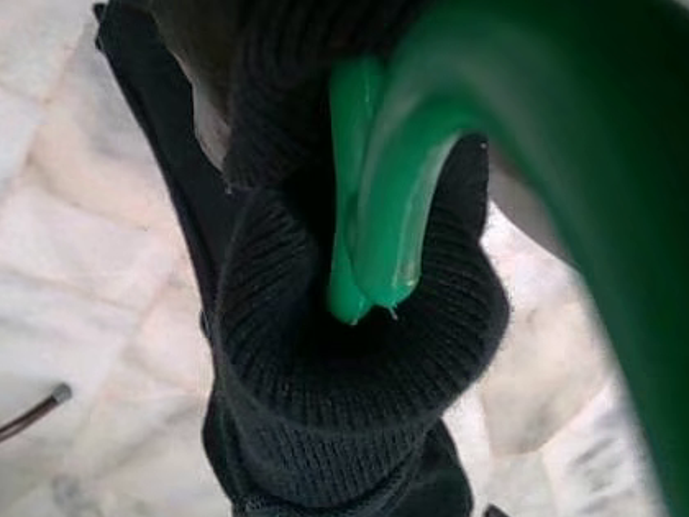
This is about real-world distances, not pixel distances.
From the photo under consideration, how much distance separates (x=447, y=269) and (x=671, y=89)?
0.165 feet

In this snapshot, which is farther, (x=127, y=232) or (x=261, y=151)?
(x=127, y=232)

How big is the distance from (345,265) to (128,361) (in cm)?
102.1

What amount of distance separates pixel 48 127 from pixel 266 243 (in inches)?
32.78

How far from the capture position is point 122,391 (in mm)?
1061

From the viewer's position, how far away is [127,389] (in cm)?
106.0

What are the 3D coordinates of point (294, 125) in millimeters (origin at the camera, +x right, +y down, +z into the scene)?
(-6, -17, 83)

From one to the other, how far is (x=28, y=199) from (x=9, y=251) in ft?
0.313

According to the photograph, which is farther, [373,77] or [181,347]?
[181,347]

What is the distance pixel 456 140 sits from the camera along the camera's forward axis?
0.074 m

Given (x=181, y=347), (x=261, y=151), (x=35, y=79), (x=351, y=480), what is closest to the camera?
(x=261, y=151)

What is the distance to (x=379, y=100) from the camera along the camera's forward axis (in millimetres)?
78

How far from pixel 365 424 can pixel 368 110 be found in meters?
0.042

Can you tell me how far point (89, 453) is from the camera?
1132mm

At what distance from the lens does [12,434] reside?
975 millimetres

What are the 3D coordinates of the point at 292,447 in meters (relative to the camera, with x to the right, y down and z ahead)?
(-0.008, 0.027, 0.096)

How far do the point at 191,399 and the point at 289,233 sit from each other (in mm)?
1063

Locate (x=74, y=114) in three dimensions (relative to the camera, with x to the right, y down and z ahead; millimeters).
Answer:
(-347, -185, 802)

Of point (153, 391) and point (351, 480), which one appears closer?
point (351, 480)

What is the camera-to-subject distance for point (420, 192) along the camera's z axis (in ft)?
0.262

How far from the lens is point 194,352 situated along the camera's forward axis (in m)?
1.032

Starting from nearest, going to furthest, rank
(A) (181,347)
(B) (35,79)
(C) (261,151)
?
(C) (261,151), (B) (35,79), (A) (181,347)

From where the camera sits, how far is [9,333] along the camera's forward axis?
97.3 cm
